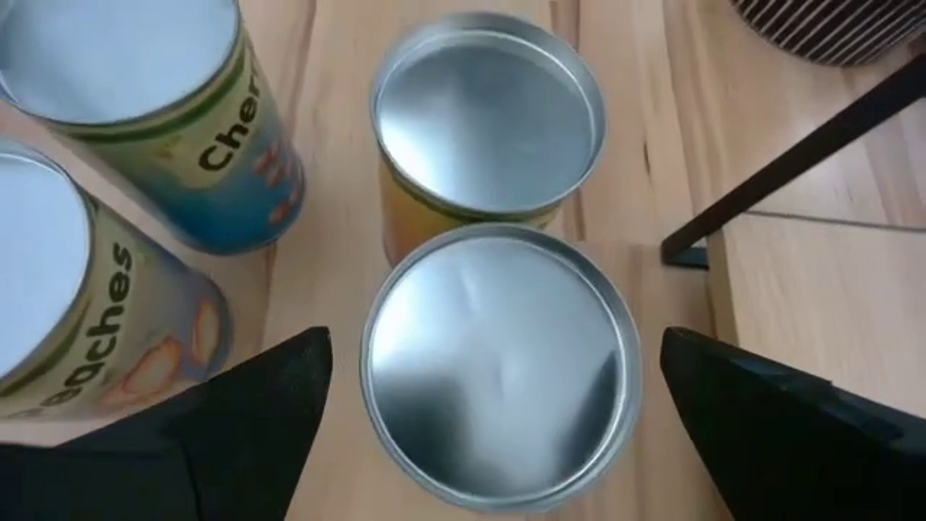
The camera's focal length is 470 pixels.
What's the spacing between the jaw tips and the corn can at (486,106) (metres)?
0.07 metres
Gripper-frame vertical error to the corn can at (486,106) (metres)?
0.05 metres up
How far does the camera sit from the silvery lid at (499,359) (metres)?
0.11 metres
